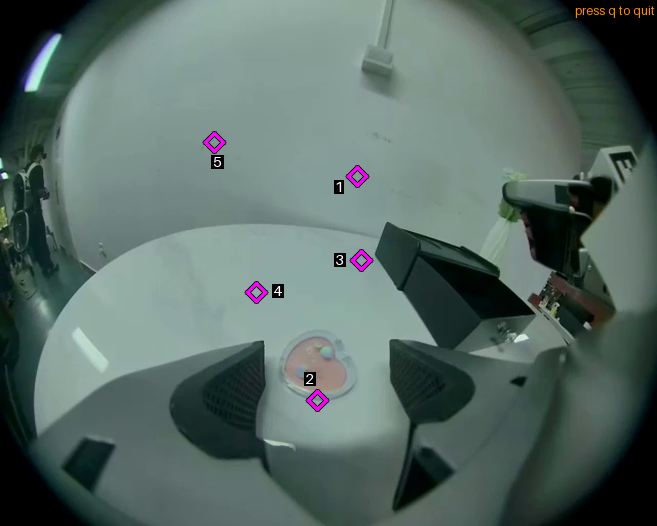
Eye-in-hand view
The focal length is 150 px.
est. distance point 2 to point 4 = 13.1 cm
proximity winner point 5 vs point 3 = point 3
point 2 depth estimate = 8.5 cm
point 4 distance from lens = 17.2 cm
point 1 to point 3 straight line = 29.5 cm
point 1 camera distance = 44.3 cm
